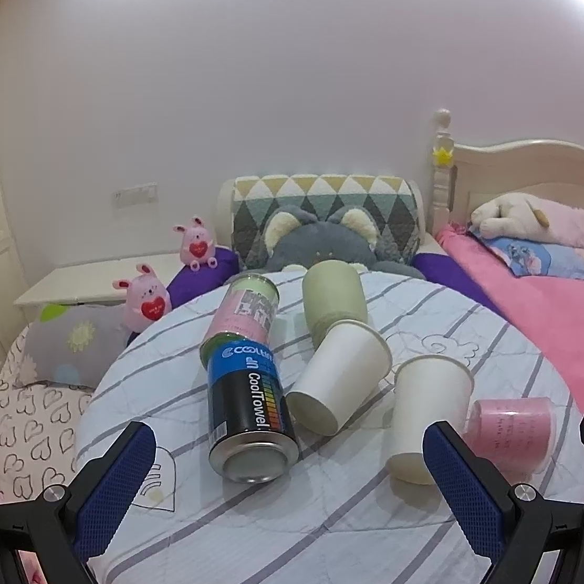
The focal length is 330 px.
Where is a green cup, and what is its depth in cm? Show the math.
Pixel: (333, 297)
Opposite edges: (304, 308), (364, 292)
Apparent size = √((364 − 304)² + (308 − 292)²) = 62 px
Real size ≈ 7.2 cm
Distance from the camera = focal length × real size / apparent size = 330 × 7.2 / 62 = 38.3 cm
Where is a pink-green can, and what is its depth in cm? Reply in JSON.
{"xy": [246, 311], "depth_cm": 32.6}
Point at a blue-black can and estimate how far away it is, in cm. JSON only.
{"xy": [249, 405], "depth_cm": 22.0}
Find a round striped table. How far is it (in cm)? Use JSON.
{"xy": [294, 563], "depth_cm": 17.2}
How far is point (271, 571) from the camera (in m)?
0.17
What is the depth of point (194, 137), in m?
1.07
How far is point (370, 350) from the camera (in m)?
0.27
